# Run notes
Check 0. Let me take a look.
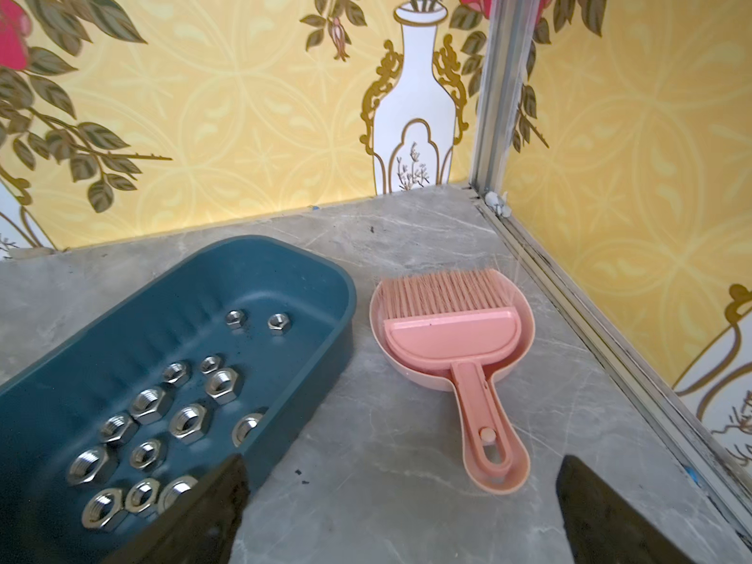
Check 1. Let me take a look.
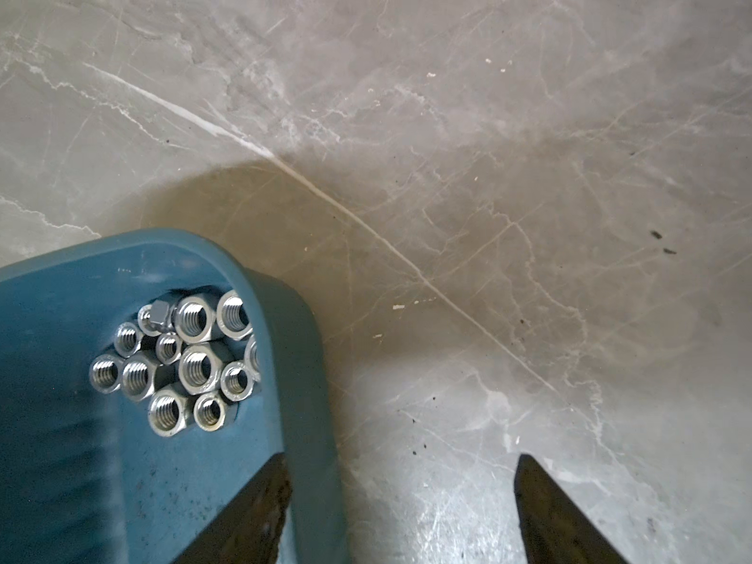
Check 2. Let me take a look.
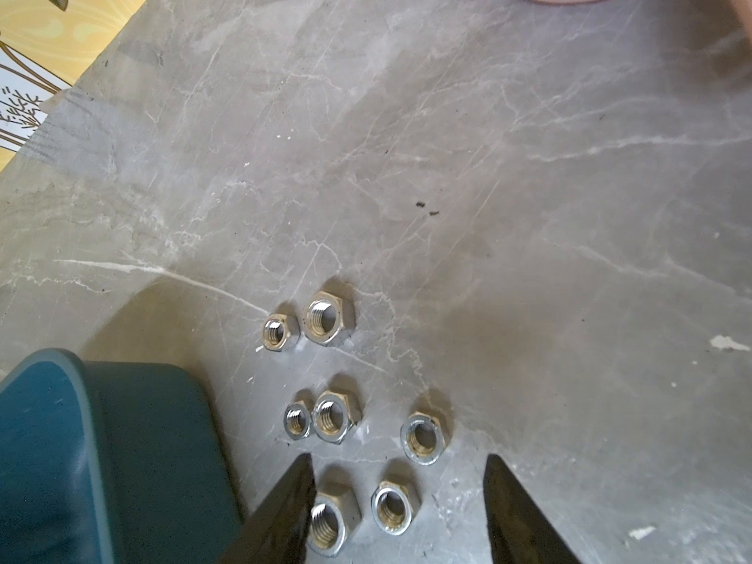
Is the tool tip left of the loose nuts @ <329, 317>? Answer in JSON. {"value": false}
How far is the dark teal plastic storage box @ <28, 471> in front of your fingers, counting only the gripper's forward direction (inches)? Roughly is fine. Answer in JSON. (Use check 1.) {"value_in": 2}
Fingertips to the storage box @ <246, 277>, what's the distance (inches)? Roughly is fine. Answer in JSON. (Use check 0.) {"value_in": 11}
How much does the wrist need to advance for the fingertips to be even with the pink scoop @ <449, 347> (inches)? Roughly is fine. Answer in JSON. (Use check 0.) {"value_in": 6}
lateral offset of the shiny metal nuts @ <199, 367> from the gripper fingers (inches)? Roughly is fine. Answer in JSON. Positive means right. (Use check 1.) {"right_in": -4}
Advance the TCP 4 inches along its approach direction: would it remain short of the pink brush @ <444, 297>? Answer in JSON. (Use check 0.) {"value": true}
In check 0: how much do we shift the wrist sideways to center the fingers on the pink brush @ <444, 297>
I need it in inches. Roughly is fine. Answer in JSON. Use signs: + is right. {"right_in": 2}
